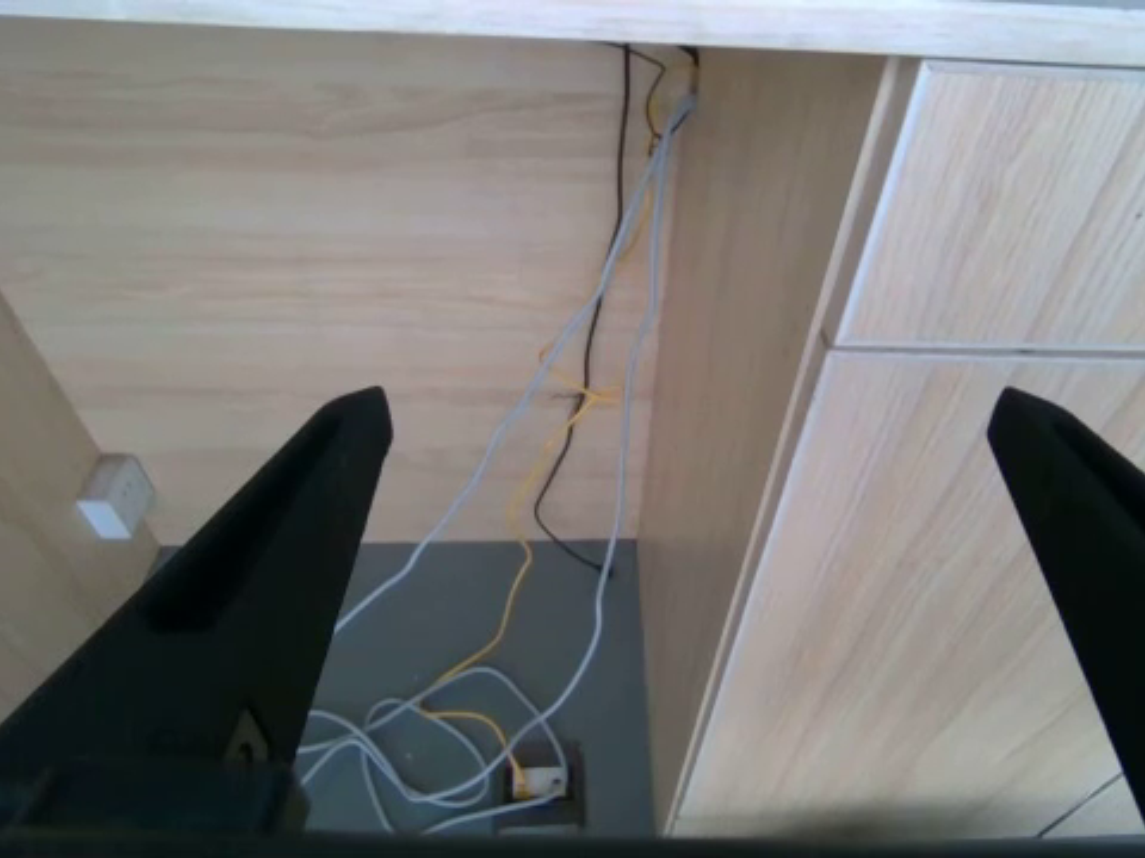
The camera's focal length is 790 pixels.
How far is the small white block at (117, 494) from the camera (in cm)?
105.3
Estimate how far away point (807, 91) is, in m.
0.391
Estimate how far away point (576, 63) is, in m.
0.751
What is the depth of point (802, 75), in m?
0.400
